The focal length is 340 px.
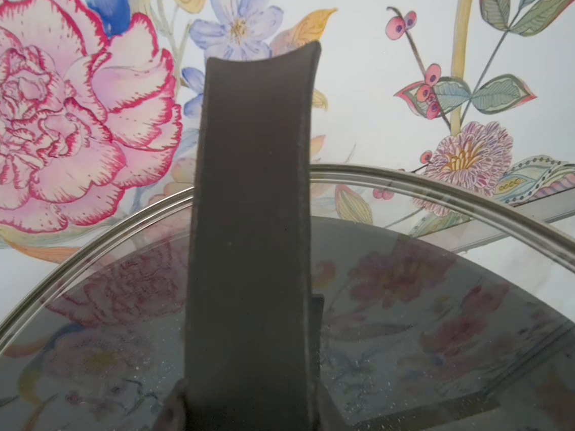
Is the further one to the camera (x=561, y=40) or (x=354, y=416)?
(x=561, y=40)

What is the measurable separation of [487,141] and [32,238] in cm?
34.5

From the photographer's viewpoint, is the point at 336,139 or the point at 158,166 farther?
the point at 336,139

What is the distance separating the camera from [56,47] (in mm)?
152

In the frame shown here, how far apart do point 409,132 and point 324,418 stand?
0.731 ft

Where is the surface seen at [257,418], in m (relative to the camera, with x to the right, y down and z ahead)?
(-0.007, 0.040, 0.073)

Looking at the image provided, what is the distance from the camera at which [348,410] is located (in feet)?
0.561

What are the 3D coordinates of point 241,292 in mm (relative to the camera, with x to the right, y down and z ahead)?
(-11, 17, 78)

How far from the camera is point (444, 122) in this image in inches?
10.53

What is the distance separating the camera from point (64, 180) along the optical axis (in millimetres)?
192

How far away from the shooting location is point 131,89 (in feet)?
0.576

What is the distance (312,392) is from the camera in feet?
0.243

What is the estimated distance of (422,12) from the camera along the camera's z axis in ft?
0.688

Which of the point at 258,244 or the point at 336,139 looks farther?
the point at 336,139

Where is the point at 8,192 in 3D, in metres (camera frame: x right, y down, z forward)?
(-0.166, -0.013, 0.185)

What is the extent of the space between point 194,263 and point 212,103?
45 mm

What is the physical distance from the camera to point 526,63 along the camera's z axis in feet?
0.852

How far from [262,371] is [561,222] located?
315mm

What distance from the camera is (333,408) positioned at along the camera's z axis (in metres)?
0.083

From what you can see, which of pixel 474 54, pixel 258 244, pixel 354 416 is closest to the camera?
pixel 258 244

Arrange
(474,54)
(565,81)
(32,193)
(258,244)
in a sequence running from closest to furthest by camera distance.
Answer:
(258,244), (32,193), (474,54), (565,81)

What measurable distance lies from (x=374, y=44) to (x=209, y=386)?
0.202 metres

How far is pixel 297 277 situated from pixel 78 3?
0.159m
